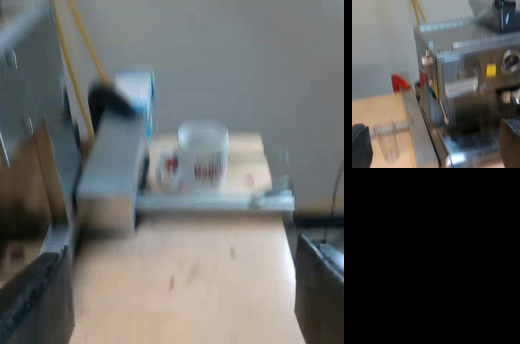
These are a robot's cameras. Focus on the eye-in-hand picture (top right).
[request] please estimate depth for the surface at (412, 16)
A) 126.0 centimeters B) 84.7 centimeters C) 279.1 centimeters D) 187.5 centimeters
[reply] A
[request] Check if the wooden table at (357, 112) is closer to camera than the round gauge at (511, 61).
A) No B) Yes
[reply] A
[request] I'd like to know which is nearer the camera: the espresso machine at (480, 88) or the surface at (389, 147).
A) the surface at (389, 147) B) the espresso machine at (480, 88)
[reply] B
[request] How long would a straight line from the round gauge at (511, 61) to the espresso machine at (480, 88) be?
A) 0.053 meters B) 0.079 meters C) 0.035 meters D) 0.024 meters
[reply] B
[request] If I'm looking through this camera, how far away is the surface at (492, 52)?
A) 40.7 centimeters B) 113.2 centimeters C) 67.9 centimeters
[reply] A
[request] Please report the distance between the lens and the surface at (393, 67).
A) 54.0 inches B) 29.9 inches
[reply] A
